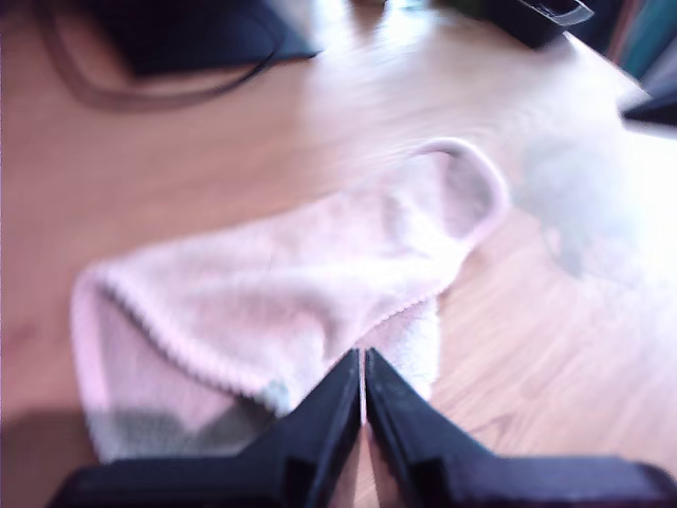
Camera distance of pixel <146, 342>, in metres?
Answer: 0.248 m
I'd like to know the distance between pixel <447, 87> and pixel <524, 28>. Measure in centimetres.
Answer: 20.0 cm
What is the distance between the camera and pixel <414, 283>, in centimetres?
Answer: 32.5 cm
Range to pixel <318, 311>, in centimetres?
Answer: 28.9 cm
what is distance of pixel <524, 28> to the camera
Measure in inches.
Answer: 24.2 in
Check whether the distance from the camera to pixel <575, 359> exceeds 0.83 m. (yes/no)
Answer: no
